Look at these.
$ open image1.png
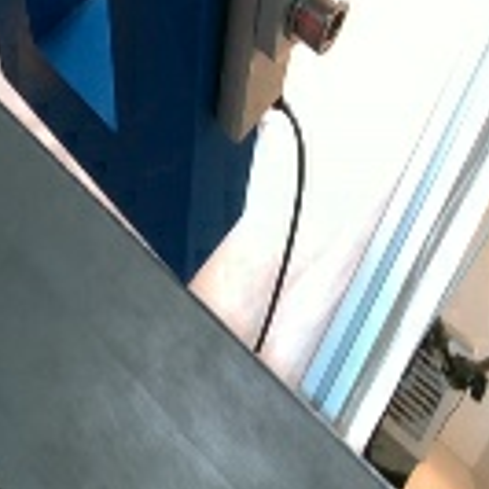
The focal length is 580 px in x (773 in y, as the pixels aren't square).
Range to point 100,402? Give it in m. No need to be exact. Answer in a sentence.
From where the picture was taken, point 100,402 is about 0.46m away.
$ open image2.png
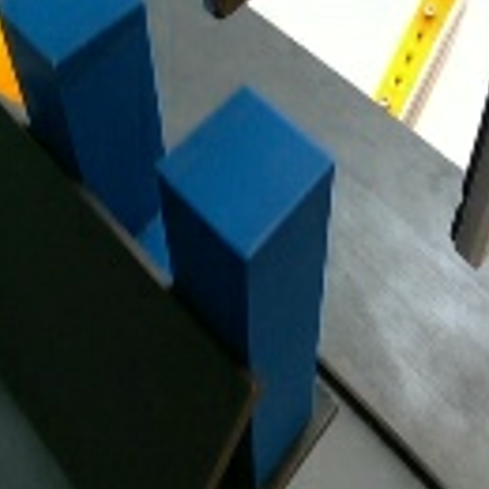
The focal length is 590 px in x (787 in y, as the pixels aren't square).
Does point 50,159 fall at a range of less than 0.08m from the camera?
no
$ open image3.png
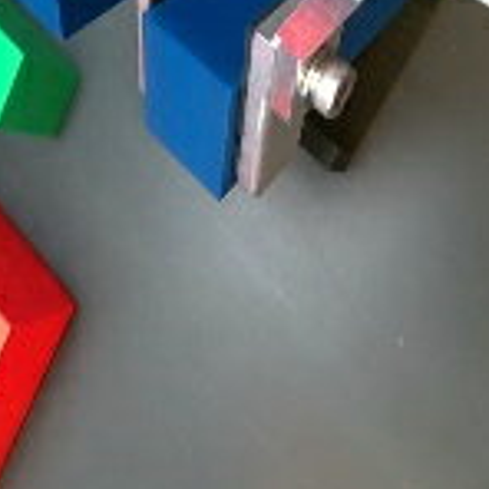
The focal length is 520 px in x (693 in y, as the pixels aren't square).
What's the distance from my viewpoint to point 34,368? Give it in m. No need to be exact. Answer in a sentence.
The camera sees point 34,368 at a depth of 0.26m.
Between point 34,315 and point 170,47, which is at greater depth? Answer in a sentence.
Depth comparison of point 34,315 and point 170,47: the farther is point 34,315.
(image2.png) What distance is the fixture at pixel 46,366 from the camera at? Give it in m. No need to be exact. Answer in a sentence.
As far as I can tell, the fixture at pixel 46,366 is 0.18m from the camera.
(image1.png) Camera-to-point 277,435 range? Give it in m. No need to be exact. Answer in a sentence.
The camera is separated from point 277,435 by 0.48m.
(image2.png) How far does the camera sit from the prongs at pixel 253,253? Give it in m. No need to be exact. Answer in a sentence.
Looking through the camera, the prongs at pixel 253,253 are about 0.13m away.
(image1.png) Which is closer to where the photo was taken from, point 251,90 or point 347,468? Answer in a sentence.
Weighing point 251,90 against point 347,468 for camera distance, the nearer is point 251,90.
